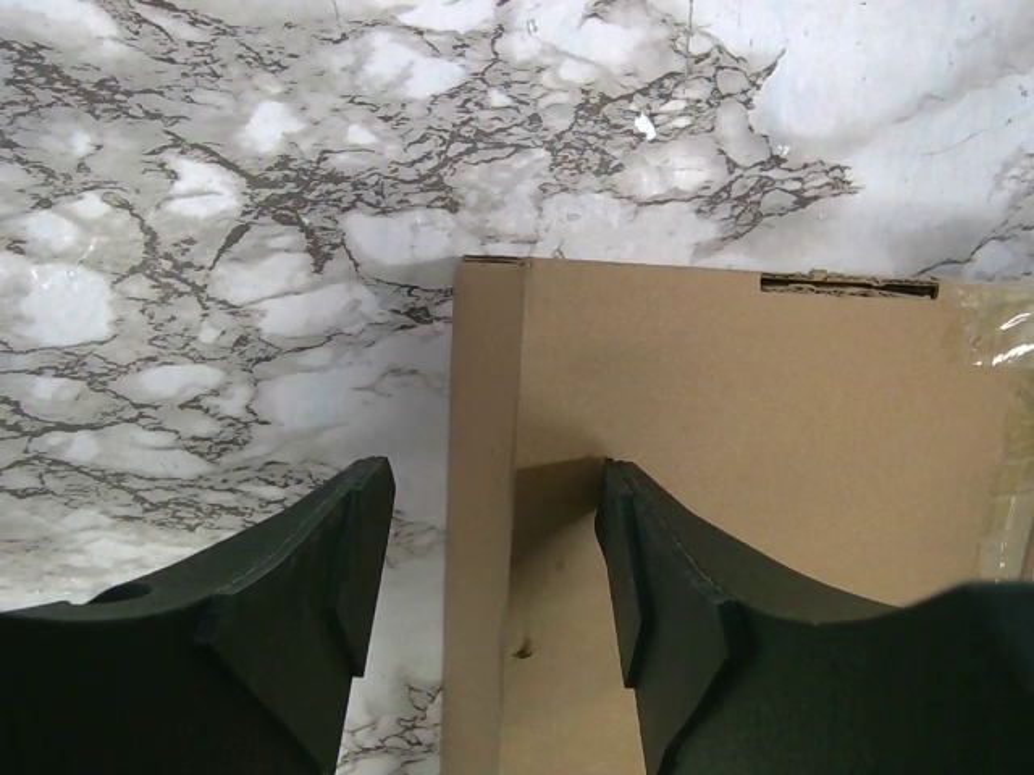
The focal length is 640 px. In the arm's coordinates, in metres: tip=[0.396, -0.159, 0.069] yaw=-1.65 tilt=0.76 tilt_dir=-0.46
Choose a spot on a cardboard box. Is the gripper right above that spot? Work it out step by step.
Cardboard box: at (834, 418)
Going straight down, the gripper lands at: (493, 475)
Offset right in the picture: about 0.094 m
Offset up in the picture: about 0.007 m
Picture right, in the arm's axes = (cos(yaw), sin(yaw)) = (cos(-1.65), sin(-1.65)) = (-0.079, -0.997)
Picture up, in the arm's axes = (-sin(yaw), cos(yaw)) = (0.997, -0.079)
Move = offset right * picture right + offset up * picture up = 0.094 * (-0.079, -0.997) + 0.007 * (0.997, -0.079) = (0.000, -0.094) m
Target = tip + move = (0.396, -0.159) + (0.000, -0.094) = (0.396, -0.253) m
Length of the move = sqrt(0.000^2 + (-0.094)^2) = 0.094 m
Lined up (within 0.02 m)? 0.094 >= 0.02, so no
